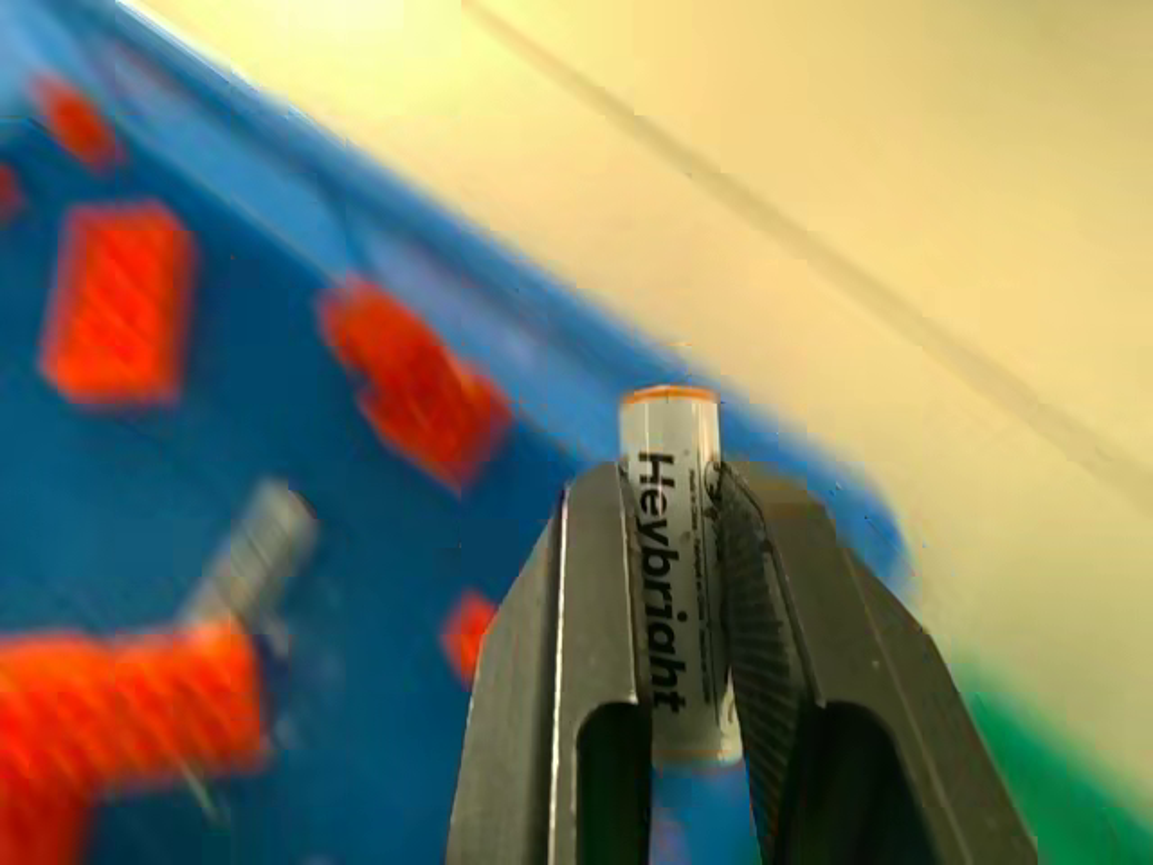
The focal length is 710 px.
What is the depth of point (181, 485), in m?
0.20
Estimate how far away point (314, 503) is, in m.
0.20
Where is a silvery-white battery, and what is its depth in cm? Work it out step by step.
Position in the image: (671, 424)
Endpoints: (666, 386), (692, 765)
Span in the image = √((692 − 666)² + (765 − 386)²) = 380 px
Actual span ≈ 4.7 cm
Depth = focal length × actual span / span in the image = 710 × 4.7 / 380 = 8.8 cm
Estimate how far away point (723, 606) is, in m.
0.09
